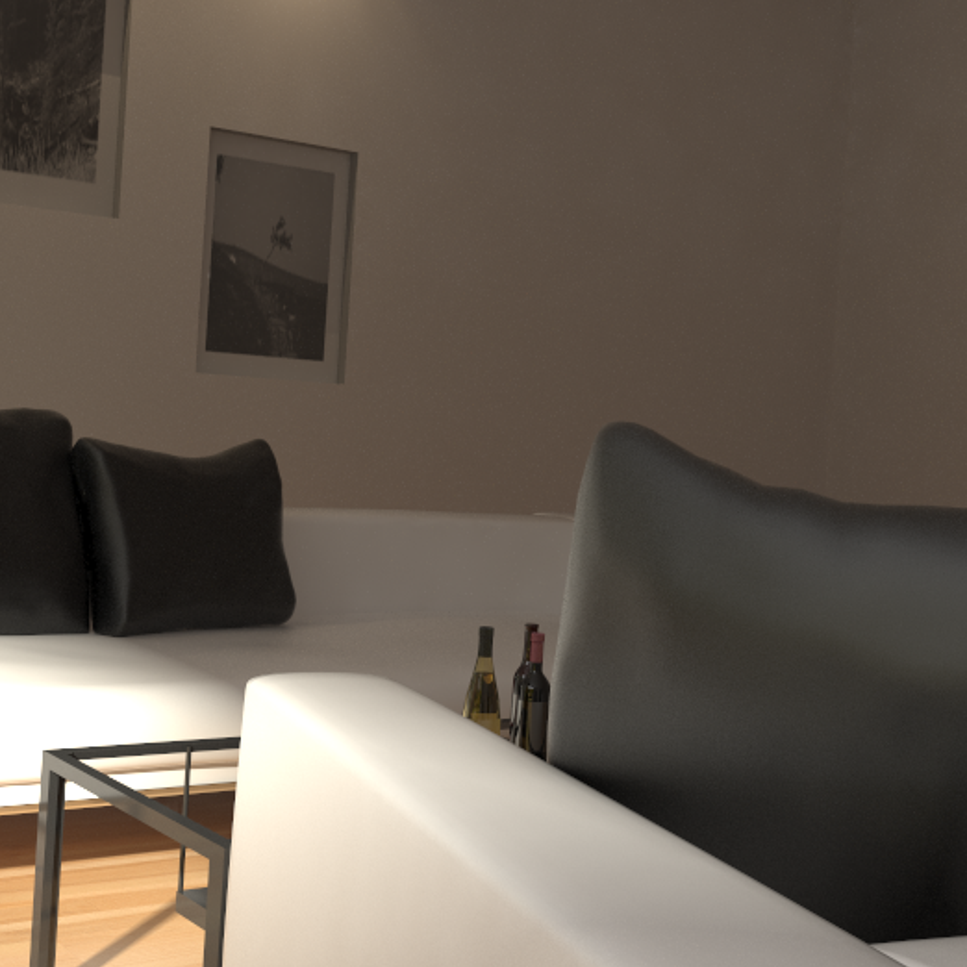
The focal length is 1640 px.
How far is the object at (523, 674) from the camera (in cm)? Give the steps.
Endpoints: (533, 622), (508, 737)
Real size ≈ 21.1 cm
Size in pixels = √((533 - 508)² + (737 - 622)²) = 118 px
Depth = focal length × real size / size in pixels = 1640 × 21.1 / 118 = 293.3 cm
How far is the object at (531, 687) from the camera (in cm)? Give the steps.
Endpoints: (538, 631), (531, 753)
Real size ≈ 21.1 cm
Size in pixels = √((538 - 531)² + (753 - 631)²) = 122 px
Depth = focal length × real size / size in pixels = 1640 × 21.1 / 122 = 283.6 cm
